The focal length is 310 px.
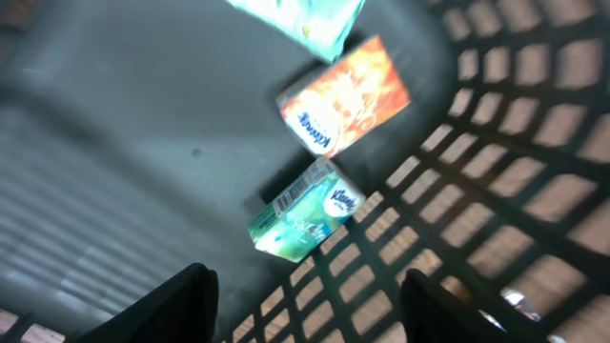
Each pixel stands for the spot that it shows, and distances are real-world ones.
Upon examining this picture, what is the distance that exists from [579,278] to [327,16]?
0.589 feet

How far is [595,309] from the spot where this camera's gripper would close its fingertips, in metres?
0.110

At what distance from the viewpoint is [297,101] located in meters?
0.205

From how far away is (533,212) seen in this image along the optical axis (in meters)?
0.148

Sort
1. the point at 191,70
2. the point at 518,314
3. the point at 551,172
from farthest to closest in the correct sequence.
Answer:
the point at 191,70 → the point at 551,172 → the point at 518,314

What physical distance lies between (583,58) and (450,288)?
12.6 centimetres

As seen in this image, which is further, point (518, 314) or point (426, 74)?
point (426, 74)

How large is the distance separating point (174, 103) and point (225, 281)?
0.155 metres

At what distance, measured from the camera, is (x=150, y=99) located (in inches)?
8.45

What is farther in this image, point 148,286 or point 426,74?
point 148,286

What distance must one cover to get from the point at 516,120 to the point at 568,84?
0.103 ft

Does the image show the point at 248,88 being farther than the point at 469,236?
Yes

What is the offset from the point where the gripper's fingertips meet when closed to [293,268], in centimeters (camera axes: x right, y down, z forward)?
(-1.0, 4.6, 16.3)

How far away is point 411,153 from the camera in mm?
241

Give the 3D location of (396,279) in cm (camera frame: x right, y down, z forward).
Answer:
(5.3, 6.3, 18.2)

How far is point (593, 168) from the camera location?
137 mm

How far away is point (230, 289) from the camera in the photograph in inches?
10.74

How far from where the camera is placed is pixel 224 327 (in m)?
0.278

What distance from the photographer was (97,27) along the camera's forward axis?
196mm

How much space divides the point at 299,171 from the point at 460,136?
120 millimetres

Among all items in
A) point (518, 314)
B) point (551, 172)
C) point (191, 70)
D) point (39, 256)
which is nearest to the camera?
point (518, 314)

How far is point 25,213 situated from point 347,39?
0.267m

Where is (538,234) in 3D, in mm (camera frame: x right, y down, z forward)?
(106, 29, 140)

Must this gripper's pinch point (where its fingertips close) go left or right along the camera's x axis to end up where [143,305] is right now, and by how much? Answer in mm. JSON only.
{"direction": "left", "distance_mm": 34}

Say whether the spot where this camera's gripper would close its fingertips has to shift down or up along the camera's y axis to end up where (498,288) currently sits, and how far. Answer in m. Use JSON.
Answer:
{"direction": "down", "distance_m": 0.019}

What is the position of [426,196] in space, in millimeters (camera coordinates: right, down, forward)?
(79, 16, 204)

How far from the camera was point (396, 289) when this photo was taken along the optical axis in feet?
0.585
